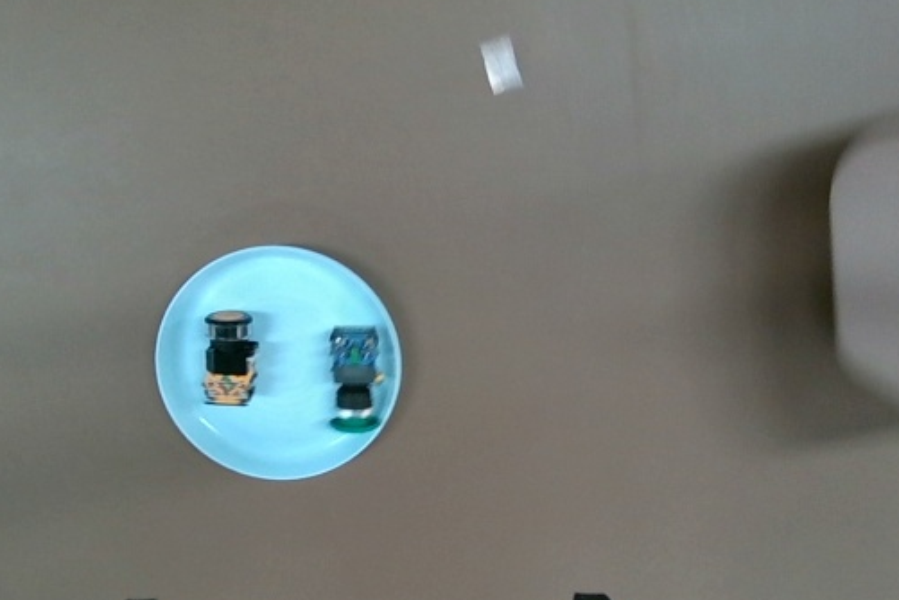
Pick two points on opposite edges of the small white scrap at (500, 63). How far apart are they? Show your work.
Real size ≈ 4.0 cm
Edges: (493, 37), (508, 93)
Apparent size = √((508 − 493)² + (93 − 37)²) = 58 px
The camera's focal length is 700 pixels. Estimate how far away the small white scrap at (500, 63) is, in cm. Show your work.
Depth = focal length × real size / apparent size = 700 × 4.0 / 58 = 48.3 cm
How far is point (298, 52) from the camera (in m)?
0.489
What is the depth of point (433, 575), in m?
0.599
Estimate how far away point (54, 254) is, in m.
0.518
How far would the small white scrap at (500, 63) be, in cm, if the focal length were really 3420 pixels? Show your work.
Depth = focal length × real size / apparent size = 3420 × 4.0 / 58 = 235.9 cm
